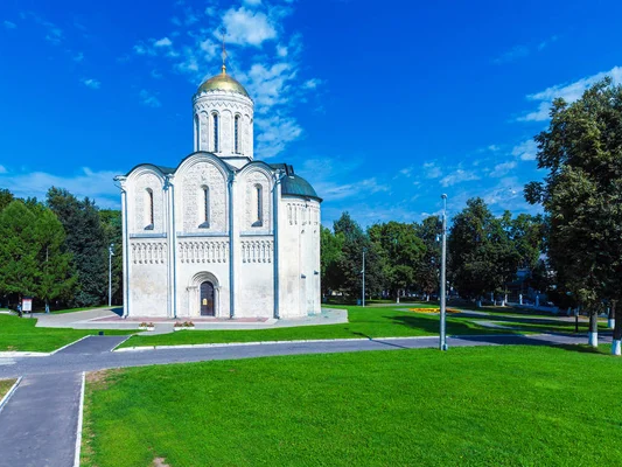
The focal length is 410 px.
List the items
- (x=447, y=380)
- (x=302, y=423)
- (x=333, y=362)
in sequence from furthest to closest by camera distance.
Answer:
(x=333, y=362), (x=447, y=380), (x=302, y=423)

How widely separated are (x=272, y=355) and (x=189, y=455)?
9.20 meters

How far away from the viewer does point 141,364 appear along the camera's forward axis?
51.0 ft

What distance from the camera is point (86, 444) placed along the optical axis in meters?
8.41

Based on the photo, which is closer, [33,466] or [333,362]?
[33,466]

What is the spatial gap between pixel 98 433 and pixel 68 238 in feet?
128

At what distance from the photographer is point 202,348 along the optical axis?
1895 cm

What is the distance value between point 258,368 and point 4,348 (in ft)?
41.8

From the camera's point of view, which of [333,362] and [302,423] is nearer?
[302,423]

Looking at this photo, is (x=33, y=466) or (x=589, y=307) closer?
(x=33, y=466)

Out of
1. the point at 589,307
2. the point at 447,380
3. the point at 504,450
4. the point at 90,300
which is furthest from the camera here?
the point at 90,300

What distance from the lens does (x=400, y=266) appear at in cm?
5628

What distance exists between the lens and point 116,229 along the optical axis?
2111 inches

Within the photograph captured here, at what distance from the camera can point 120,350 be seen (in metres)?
18.3

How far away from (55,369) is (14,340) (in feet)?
22.0

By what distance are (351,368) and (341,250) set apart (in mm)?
45229

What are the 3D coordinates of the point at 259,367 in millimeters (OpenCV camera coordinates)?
(-1773, 4588, 14003)

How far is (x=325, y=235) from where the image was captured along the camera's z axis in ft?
202

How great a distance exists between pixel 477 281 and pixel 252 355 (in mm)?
38547

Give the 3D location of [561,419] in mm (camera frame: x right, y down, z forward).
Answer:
(5375, 3994, 8894)

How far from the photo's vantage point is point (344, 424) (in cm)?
887

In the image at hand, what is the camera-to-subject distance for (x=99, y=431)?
354 inches

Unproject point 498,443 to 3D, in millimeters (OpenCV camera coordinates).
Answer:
(3538, 3953, 7795)
